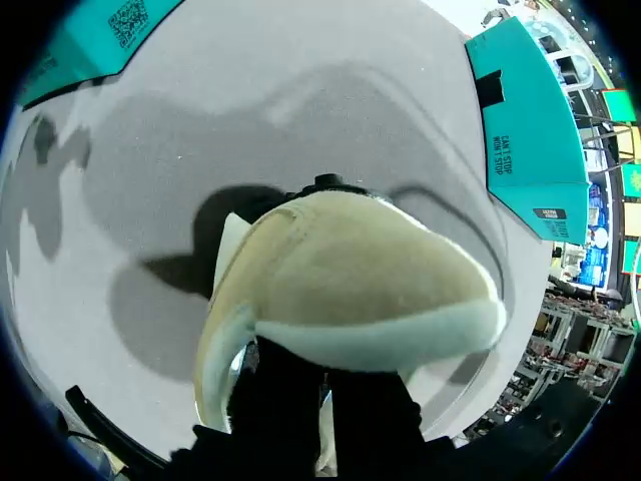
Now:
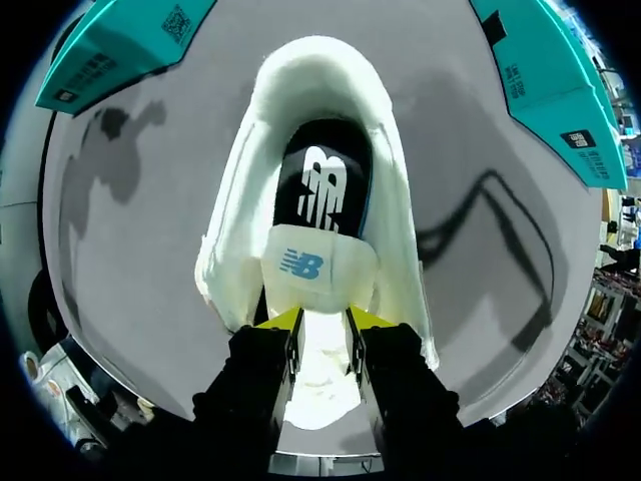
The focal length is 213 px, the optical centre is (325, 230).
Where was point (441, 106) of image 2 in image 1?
[425, 186]
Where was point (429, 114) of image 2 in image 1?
[411, 198]
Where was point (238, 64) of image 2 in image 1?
[183, 93]
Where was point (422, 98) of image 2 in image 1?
[406, 176]
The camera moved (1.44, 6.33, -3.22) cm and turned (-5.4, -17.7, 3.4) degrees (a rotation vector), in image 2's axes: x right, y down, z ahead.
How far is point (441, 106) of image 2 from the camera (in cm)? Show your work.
Same point in image 1: (425, 186)
Lens distortion: too large to triangulate
Depth ≈ 15.9 cm
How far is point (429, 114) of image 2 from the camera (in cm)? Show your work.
Same point in image 1: (411, 198)
Lens distortion: too large to triangulate
Depth ≈ 16.0 cm
